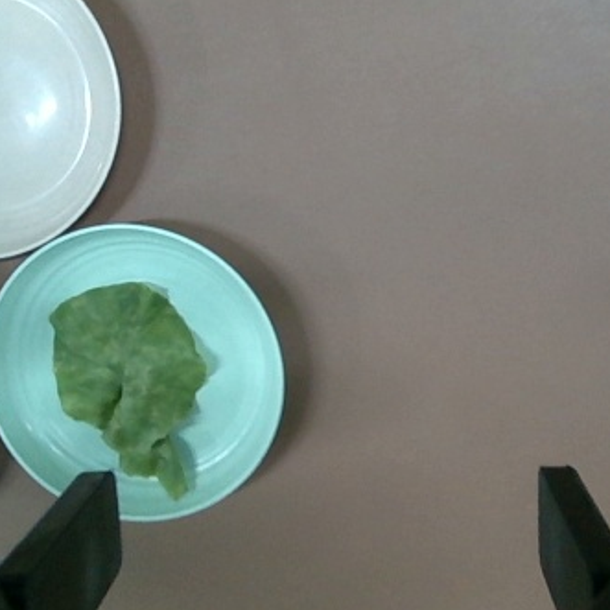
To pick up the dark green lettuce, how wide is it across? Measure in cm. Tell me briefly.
The dark green lettuce measures 9.8 cm across.
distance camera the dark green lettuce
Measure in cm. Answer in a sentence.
The camera depth at the dark green lettuce is 45.3 cm.
